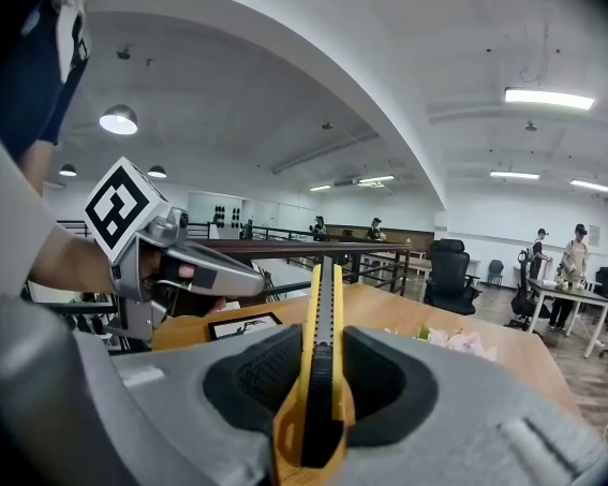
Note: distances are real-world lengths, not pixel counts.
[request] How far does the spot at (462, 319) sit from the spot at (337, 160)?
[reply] 504.6 centimetres
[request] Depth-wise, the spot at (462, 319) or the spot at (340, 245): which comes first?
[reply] The spot at (462, 319)
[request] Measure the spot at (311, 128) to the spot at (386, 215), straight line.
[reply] 399.1 centimetres
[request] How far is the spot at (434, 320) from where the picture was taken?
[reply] 49.1 centimetres
